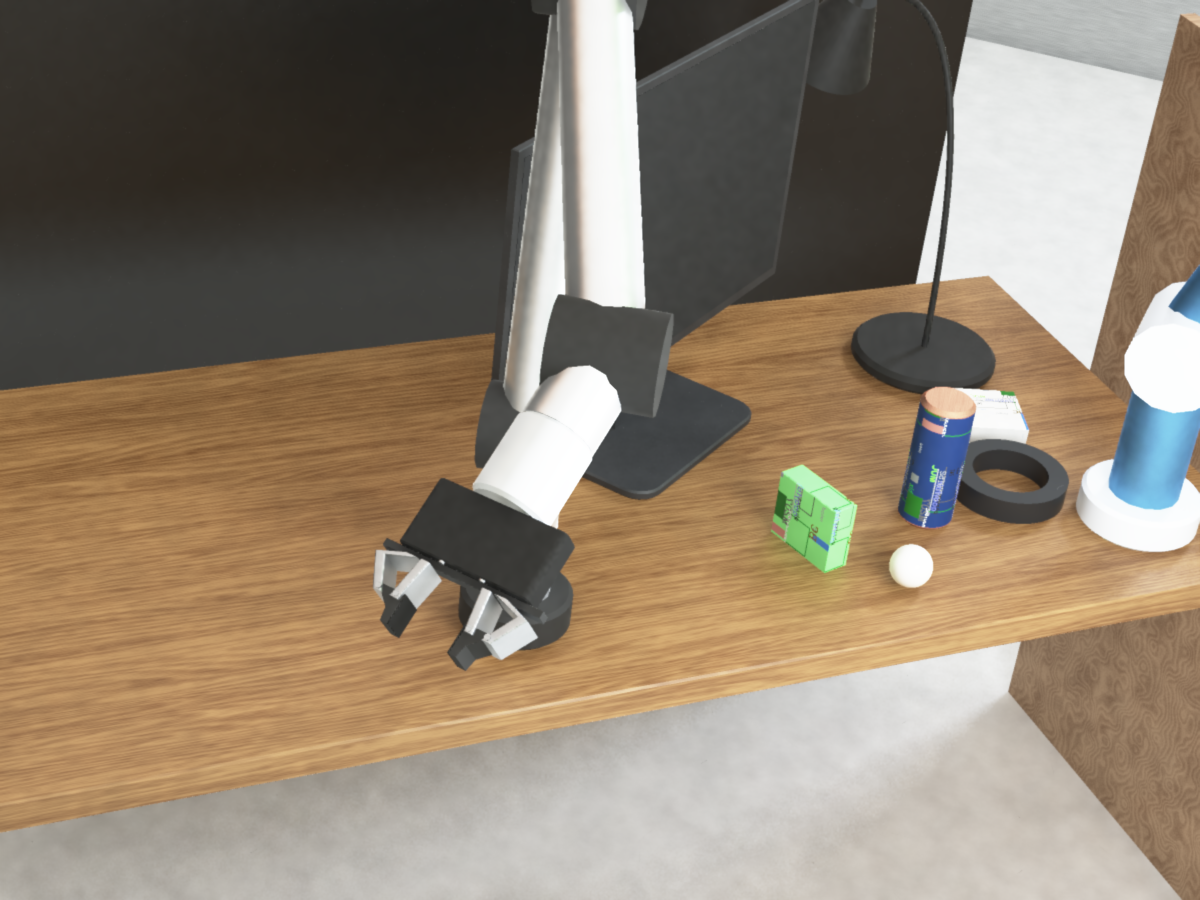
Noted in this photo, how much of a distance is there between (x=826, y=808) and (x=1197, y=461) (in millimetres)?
637

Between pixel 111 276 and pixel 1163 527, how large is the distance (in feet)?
3.63

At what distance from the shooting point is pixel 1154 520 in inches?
85.67

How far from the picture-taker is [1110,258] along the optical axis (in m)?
4.22

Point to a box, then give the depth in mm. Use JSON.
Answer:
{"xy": [813, 518], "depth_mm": 2098}

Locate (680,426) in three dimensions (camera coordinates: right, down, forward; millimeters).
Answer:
(81, -24, 2279)

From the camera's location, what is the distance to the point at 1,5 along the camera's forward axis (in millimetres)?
2184

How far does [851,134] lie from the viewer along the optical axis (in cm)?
266.1

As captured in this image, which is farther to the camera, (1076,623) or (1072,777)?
(1072,777)

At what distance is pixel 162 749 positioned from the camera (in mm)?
1811

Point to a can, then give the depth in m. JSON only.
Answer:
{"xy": [936, 457], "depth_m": 2.137}

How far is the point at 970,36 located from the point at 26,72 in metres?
3.21

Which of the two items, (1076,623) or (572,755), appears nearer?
(1076,623)

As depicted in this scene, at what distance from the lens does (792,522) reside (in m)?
2.12

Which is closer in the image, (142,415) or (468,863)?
(142,415)

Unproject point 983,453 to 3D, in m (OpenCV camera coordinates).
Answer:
(0.384, 0.004, 2.271)

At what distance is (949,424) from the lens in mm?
2116

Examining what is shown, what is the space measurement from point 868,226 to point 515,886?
89.6 centimetres

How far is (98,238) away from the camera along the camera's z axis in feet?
7.74
